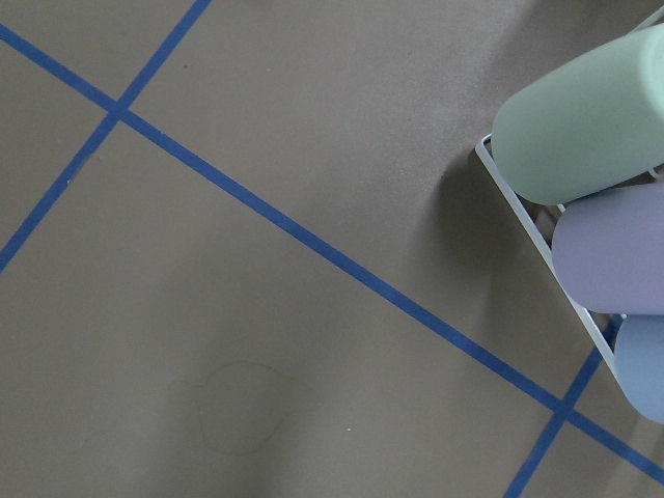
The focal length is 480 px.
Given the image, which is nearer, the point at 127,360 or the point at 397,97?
the point at 127,360

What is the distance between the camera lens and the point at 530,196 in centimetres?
29.9

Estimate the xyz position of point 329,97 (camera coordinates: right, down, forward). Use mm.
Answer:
(-2, -115, 365)

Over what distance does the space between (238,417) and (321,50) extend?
280mm

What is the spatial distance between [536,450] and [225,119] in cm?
33.3

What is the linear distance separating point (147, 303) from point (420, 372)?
203 mm

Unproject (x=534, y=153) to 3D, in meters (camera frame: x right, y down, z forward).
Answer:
(0.114, -0.053, 0.269)

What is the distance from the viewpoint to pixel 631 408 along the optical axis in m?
0.35

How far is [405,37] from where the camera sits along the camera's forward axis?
37.2cm

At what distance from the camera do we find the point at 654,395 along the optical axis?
0.27 m

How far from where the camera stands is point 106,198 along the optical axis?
35.1 centimetres

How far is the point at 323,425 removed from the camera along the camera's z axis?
0.34 metres

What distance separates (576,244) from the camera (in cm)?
27.7

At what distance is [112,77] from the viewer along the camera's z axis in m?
0.36

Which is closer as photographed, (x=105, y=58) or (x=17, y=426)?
(x=17, y=426)

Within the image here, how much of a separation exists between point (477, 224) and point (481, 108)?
0.297 ft

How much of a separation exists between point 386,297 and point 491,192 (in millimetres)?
113

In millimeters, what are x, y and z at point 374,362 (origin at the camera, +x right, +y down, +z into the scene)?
(30, 83, 346)

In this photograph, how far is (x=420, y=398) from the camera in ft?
1.13

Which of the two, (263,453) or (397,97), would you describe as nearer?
(263,453)

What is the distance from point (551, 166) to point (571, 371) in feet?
0.55
